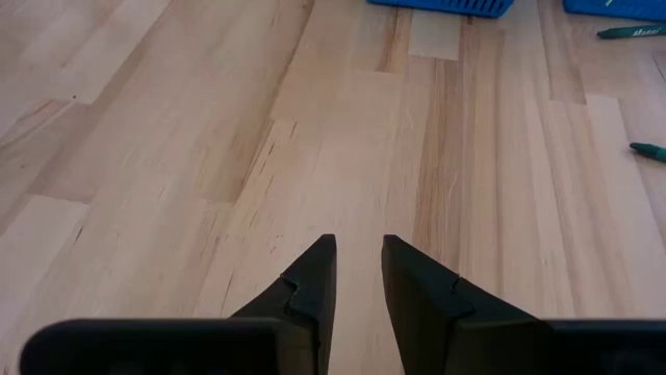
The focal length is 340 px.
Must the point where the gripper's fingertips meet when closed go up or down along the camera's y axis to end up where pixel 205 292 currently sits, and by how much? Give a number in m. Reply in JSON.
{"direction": "down", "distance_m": 0.038}

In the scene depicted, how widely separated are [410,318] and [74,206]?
0.735 feet

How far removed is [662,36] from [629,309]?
258mm

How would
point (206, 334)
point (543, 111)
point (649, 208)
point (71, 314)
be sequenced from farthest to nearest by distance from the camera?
1. point (543, 111)
2. point (649, 208)
3. point (71, 314)
4. point (206, 334)

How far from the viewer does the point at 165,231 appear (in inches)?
8.01

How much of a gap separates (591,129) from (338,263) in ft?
0.679

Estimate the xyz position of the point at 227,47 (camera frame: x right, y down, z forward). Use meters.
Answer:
(-0.087, -0.122, 0.288)

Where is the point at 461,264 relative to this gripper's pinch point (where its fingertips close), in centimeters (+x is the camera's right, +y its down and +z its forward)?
(6.5, 2.4, 8.3)

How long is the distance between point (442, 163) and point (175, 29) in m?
0.259

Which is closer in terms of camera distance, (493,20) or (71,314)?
(71,314)

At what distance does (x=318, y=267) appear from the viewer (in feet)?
0.262

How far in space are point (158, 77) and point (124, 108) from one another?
3.8cm

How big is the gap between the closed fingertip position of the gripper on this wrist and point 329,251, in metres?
0.022

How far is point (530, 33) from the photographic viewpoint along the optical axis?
294 mm

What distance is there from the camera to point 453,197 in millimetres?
213

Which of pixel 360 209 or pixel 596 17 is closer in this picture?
pixel 360 209

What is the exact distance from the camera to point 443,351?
66mm

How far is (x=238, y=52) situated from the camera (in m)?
0.285

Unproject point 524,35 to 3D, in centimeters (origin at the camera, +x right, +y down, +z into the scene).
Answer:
(17.1, -13.4, 29.2)

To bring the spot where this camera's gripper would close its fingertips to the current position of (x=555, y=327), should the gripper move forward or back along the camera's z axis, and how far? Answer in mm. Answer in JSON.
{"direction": "back", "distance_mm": 70}

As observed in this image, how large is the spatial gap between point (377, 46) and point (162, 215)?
0.214 metres

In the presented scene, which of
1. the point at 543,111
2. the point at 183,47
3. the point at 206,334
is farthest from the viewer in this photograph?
the point at 183,47

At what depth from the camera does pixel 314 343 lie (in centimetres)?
6.4

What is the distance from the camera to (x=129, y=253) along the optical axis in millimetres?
197

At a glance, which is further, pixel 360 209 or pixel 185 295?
pixel 360 209

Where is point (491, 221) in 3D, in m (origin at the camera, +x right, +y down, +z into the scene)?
(0.099, 0.019, 0.205)

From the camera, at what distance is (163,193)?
0.217m
